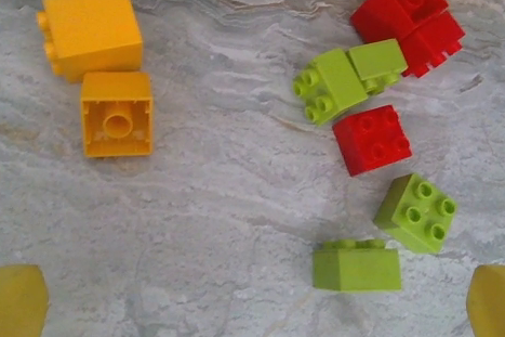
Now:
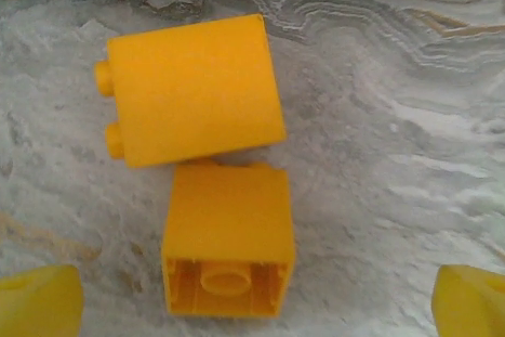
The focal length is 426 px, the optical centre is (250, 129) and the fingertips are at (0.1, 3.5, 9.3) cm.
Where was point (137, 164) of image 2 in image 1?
[64, 58]
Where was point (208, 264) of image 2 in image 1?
[106, 112]
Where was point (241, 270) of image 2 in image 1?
[126, 114]
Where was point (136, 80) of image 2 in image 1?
[61, 17]
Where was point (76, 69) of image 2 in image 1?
[18, 32]
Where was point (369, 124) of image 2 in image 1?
[197, 56]
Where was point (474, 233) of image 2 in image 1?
[264, 111]
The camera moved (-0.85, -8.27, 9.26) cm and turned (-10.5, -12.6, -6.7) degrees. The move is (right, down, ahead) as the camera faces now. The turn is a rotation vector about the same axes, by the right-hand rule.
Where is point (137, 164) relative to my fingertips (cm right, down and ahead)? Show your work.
Match in image 1: (64, 58)
Lens distortion: small
With the camera's turn undone = (64, 58) rotated by (10.5, 12.6, 6.7) degrees = (174, -34)
Parallax in y = -34 - 164 = -198 px
Pixels from centre = -34 - 129 = -163 px
Depth = (focal length * move down - pixels from centre * move ahead) / parallax = (426 * (-8.27) - (-163) * 9.26) / (-198) = (-3523.02 - (-1509.38)) / (-198) = -2013.64 / (-198) = 10.2 cm
Right of the camera = (x - centre x) * depth / focal length = (137 - 250) * 10.2 / 426 = -2.7 cm
Down from the camera = (y - centre y) * depth / focal length = (164 - 129) * 10.2 / 426 = 0.8 cm
Offset = (right, down, depth) - fingertips = (-2.7, 0.8, 10.2) - (0.1, 3.5, 9.3) = (-2.8, -2.7, 0.9) cm
Between the fingers? no
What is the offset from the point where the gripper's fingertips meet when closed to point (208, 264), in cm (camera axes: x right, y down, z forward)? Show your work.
Match in image 1: (106, 112)
Lens distortion: small
With the camera's turn undone = (106, 112) rotated by (10.5, 12.6, 6.7) degrees = (210, 24)
Parallax in y = 24 - 264 = -240 px
Pixels from centre = 24 - 129 = -105 px
Depth = (focal length * move down - pixels from centre * move ahead) / parallax = (426 * (-8.27) - (-105) * 9.26) / (-240) = (-3523.02 - (-972.3)) / (-240) = -2550.72 / (-240) = 10.6 cm
Right of the camera = (x - centre x) * depth / focal length = (208 - 250) * 10.6 / 426 = -1.0 cm
Down from the camera = (y - centre y) * depth / focal length = (264 - 129) * 10.6 / 426 = 3.4 cm
Offset = (right, down, depth) - fingertips = (-1.0, 3.4, 10.6) - (0.1, 3.5, 9.3) = (-1.1, -0.1, 1.3) cm
Between the fingers? maybe
